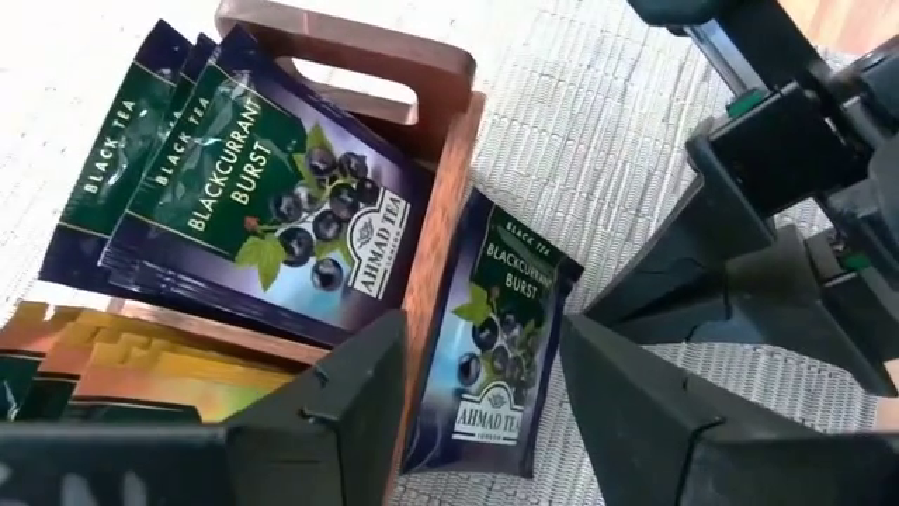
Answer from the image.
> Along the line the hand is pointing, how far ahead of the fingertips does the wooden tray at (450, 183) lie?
About 2.5 centimeters.
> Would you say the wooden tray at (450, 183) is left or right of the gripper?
Left.
